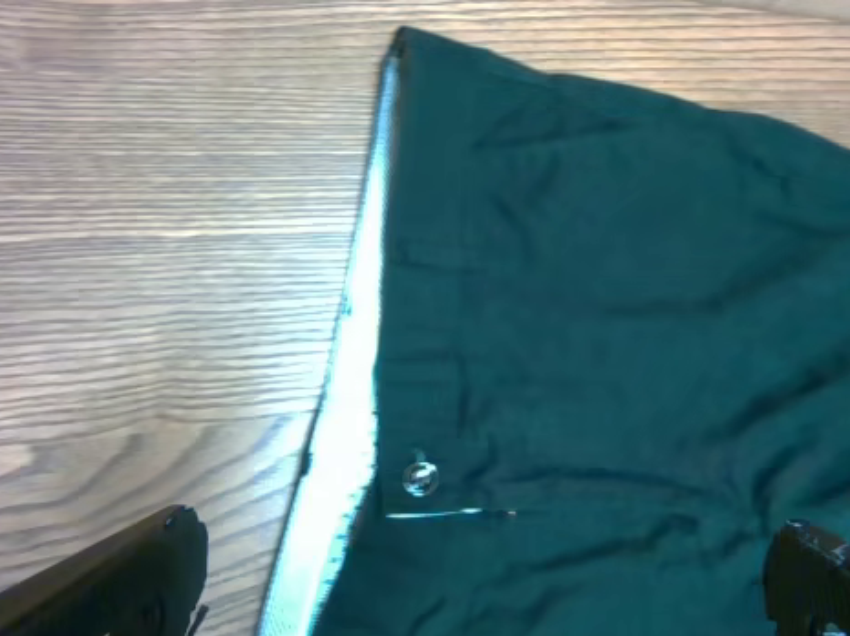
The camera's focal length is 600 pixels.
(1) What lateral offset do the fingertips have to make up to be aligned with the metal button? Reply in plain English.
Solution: About 0.031 meters left.
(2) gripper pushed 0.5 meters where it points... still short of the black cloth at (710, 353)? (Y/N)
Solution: N
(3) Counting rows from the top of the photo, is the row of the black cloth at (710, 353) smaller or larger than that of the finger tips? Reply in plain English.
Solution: The row number is smaller for the black cloth at (710, 353).
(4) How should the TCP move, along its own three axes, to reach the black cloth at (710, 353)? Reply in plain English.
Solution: Move the gripper 0.127 meters right, 0.091 meters down and 0.232 meters forward.
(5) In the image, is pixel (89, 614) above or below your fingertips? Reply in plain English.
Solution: Pixel (89, 614) appears below the fingertips in the image.
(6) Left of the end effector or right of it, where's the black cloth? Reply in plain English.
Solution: Right for the black cloth.
